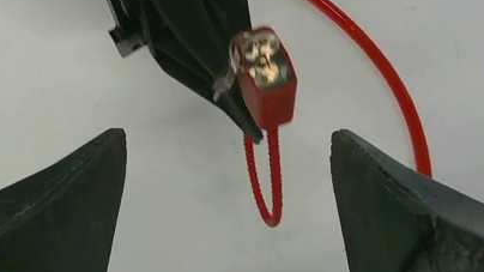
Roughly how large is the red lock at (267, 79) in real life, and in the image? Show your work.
Physical span ≈ 4.3 cm
Endpoints: (251, 31), (282, 124)
Span in pixels = sqrt((282 - 251)^2 + (124 - 31)^2) = 98 px
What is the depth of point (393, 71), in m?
0.482
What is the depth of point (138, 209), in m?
0.375
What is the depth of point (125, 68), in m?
0.439
